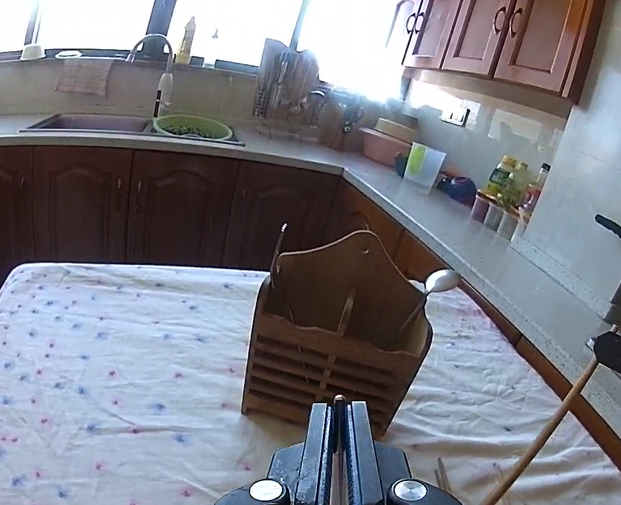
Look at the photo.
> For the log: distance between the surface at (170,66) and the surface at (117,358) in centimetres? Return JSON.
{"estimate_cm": 144}
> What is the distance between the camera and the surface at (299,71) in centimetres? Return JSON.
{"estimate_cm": 154}
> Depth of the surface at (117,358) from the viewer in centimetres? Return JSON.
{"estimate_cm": 38}
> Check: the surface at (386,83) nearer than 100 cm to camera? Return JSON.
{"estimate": false}
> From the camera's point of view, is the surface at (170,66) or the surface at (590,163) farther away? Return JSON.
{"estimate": "surface at (170,66)"}
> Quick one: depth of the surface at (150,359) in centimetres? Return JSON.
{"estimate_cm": 39}
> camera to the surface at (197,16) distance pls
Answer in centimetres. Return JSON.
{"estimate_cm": 162}
